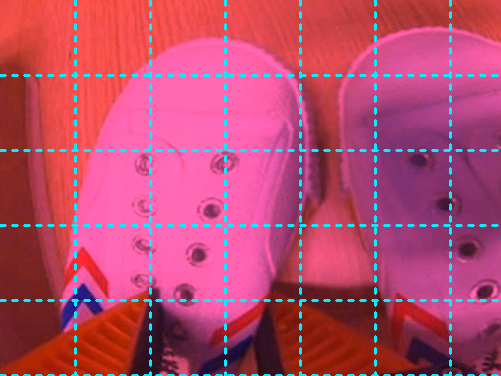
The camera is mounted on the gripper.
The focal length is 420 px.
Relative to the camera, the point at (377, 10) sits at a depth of 17.9 cm.
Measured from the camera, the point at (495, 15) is 16.2 cm away.
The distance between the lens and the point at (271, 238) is 13.4 cm.
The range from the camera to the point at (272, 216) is 13.3 cm.
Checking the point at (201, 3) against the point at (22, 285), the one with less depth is the point at (22, 285).
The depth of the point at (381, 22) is 17.8 cm.
